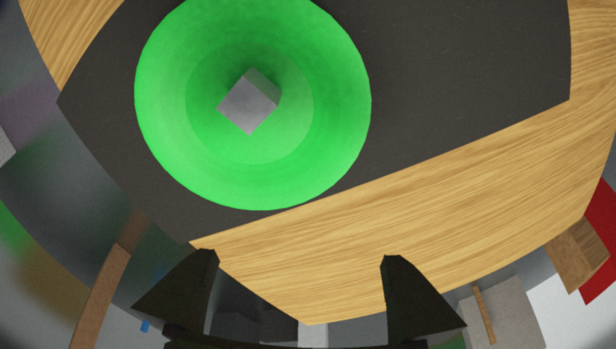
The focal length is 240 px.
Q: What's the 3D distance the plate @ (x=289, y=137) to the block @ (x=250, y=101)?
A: 0.055 meters
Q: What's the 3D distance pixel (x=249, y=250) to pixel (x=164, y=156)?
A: 0.168 meters
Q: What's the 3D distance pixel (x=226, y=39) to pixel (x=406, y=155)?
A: 0.175 meters
